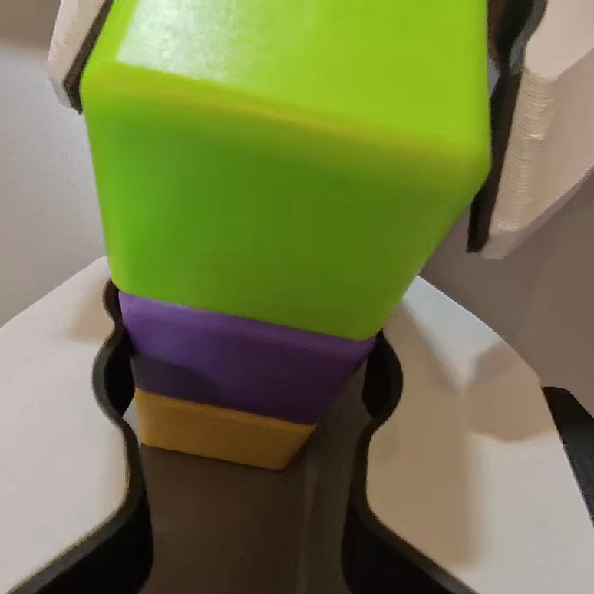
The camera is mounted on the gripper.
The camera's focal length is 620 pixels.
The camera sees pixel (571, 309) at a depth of 21.5 centimeters.
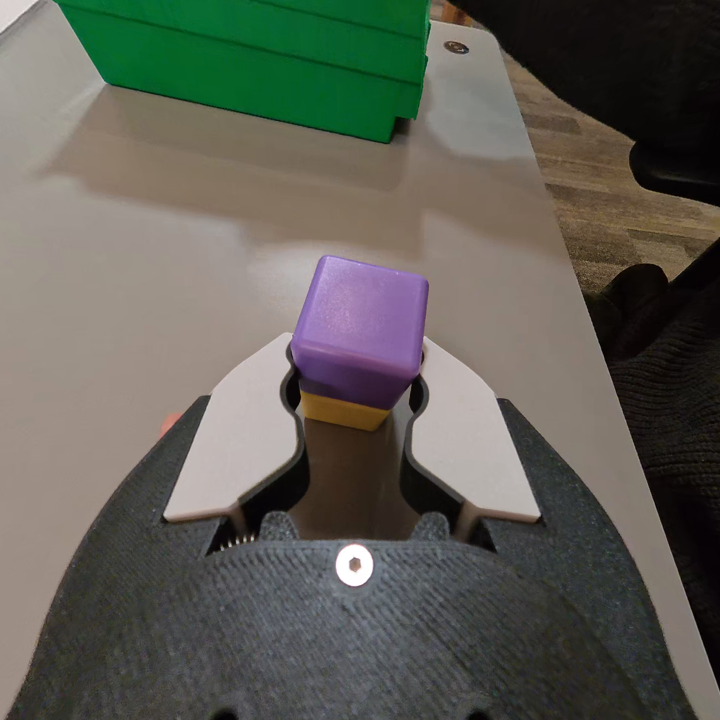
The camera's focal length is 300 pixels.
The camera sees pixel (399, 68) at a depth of 23.1 centimeters.
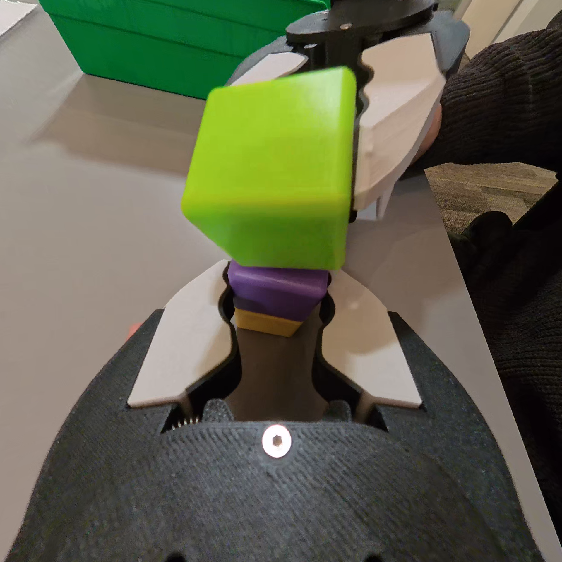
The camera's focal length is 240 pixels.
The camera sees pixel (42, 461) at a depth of 12.3 centimeters.
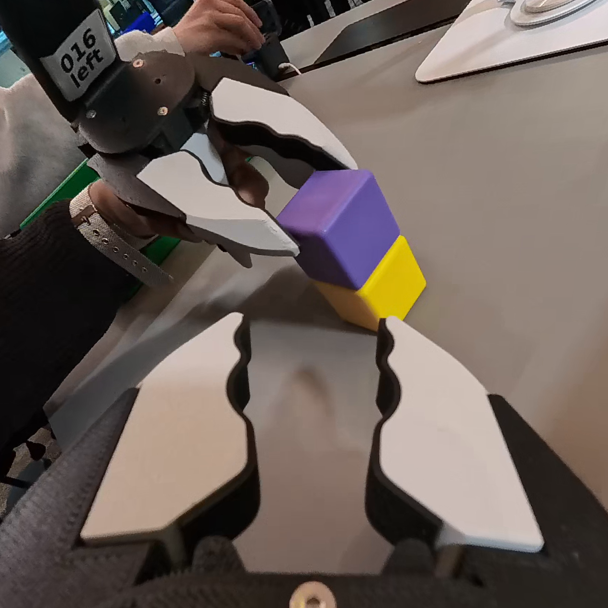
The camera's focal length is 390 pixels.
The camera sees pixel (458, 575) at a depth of 6.0 centimeters.
